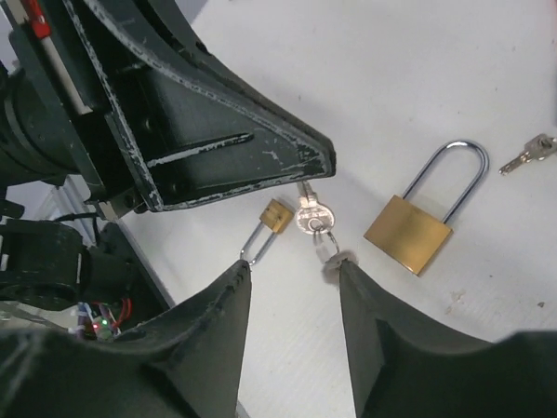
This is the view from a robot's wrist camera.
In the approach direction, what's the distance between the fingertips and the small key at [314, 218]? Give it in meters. 0.030 meters
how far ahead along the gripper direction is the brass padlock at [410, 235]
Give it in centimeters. 9.5 centimeters
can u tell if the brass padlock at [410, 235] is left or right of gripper Right
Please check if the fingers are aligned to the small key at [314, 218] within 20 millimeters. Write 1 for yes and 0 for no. 1
